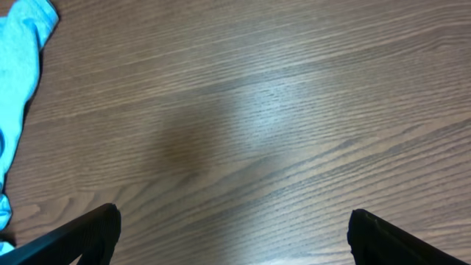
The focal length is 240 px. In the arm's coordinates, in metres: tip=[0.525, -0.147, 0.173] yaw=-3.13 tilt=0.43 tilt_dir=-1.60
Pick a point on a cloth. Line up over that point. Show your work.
Cloth: pixel (26, 26)
Where the gripper would land: (232, 159)
Error right in the image ≈ -0.214 m
Error up in the image ≈ 0.139 m
Image right, in the arm's axes = (cos(yaw), sin(yaw)) = (cos(-3.13), sin(-3.13)) = (-1.000, -0.012)
Image up, in the arm's axes = (-sin(yaw), cos(yaw)) = (0.012, -1.000)
Move = error right × image right + error up × image up = -0.214 × (-1.000, -0.012) + 0.139 × (0.012, -1.000) = (0.216, -0.136) m
New position = tip + move = (0.525, -0.147) + (0.216, -0.136) = (0.741, -0.283) m
Distance to move = √(0.216² + (-0.136)²) = 0.255 m
Lined up already (within 0.02 m)? 0.255 ≥ 0.02, so no
